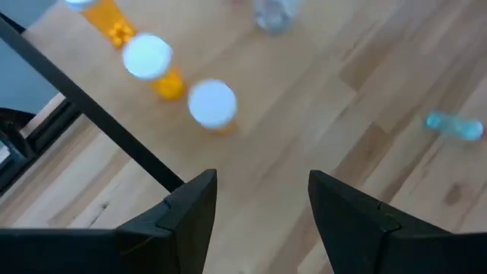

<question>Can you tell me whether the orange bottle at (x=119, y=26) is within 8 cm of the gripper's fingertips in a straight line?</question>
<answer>No.</answer>
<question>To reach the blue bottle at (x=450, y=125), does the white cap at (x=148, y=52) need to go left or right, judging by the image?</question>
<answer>Right.</answer>
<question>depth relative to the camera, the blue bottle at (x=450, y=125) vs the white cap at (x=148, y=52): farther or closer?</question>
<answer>Farther.</answer>
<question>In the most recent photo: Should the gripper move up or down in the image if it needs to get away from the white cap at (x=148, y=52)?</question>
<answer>Down.</answer>
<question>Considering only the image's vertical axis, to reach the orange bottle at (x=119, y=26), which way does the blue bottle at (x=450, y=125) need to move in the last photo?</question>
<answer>Up.</answer>
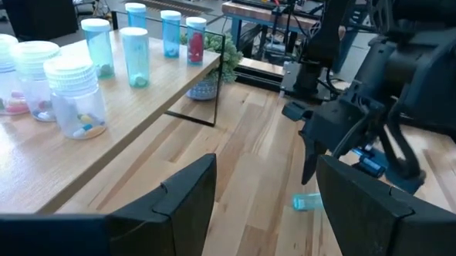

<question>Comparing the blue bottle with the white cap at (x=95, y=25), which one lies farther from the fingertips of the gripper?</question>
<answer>The blue bottle.</answer>
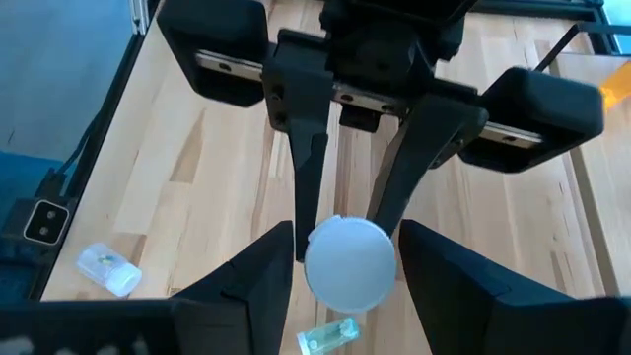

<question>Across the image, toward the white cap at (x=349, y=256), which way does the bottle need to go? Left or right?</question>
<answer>Right.</answer>
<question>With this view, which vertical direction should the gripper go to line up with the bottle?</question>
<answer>Down.</answer>
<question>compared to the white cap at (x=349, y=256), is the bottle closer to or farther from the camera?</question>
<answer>Farther.</answer>
